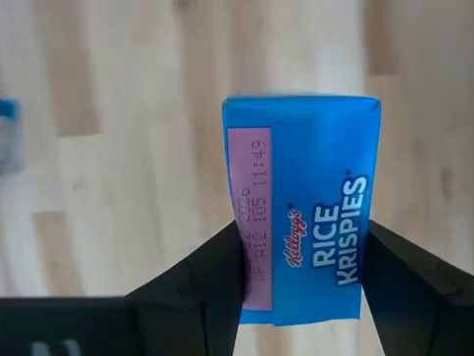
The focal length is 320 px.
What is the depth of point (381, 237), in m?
0.089
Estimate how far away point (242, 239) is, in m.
0.092
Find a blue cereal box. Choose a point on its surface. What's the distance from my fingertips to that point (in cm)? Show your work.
Where the fingertips would meet: at (301, 234), depth ~ 10.9 cm
Blue cereal box: at (301, 207), depth ~ 8.9 cm
Forward = object depth - fingertip depth = 8.9 - 10.9 = -2.0 cm
Right of the fingertips ~ -0.2 cm
Down from the fingertips ~ -1.1 cm
Distance = sqrt(forward**2 + right**2 + down**2) = sqrt((-2.0)**2 + (-0.2)**2 + (-1.1)**2) = 2.3 cm
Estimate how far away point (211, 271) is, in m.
0.069
